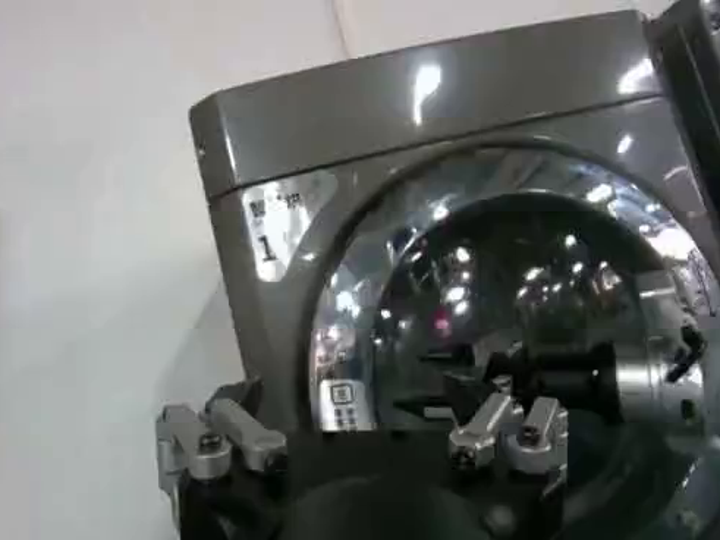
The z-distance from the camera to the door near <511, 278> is 0.623 metres.
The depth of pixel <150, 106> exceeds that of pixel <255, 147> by 0.759 metres.
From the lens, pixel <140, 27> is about 1.369 metres away.
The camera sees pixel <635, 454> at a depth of 0.646 metres.
